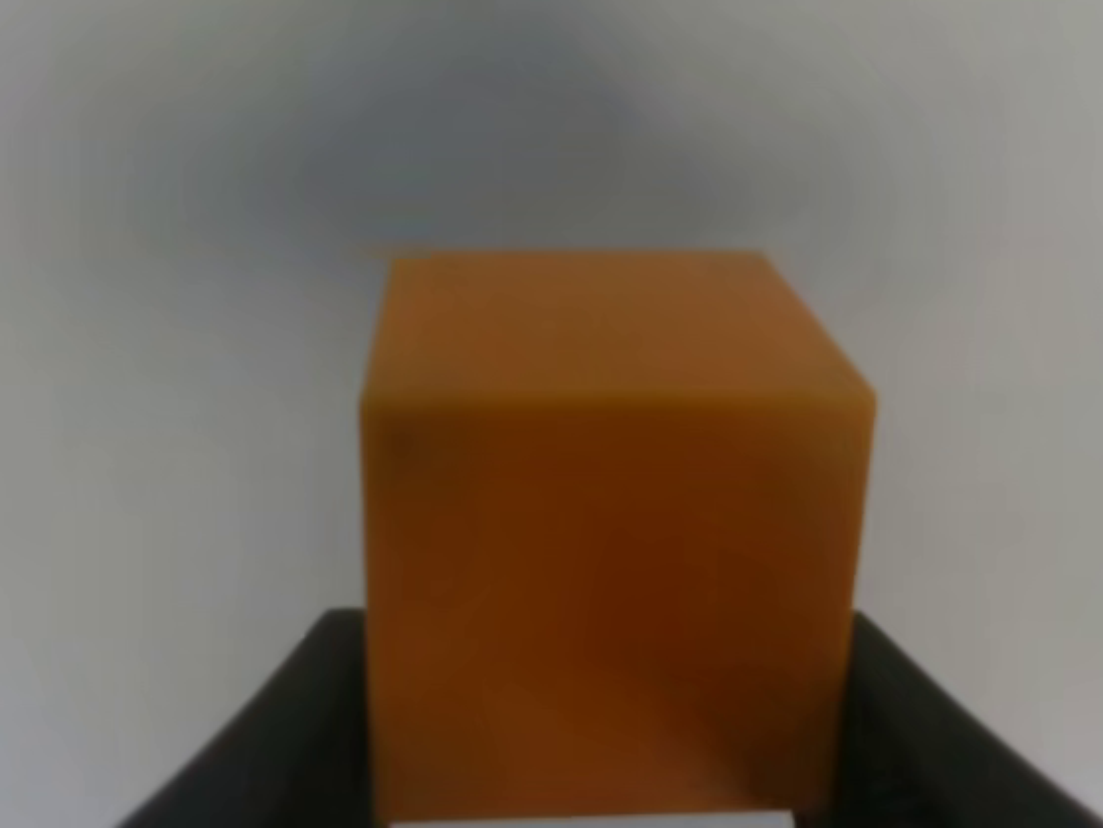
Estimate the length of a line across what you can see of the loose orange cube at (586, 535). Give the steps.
Actual span: about 3.9 cm
Edge pixels: (365, 539), (861, 531)
Span in pixels = sqrt((861 - 365)^2 + (539 - 531)^2) = 496 px
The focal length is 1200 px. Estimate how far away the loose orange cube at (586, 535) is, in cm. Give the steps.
Distance from the camera = focal length * actual span / span in pixels = 1200 * 3.9 / 496 = 9.4 cm
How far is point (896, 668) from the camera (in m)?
0.099
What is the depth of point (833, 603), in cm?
9.8
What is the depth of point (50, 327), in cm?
17.7
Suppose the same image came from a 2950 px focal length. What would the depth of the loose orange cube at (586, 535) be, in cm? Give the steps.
Distance from the camera = focal length * actual span / span in pixels = 2950 * 3.9 / 496 = 23.2 cm
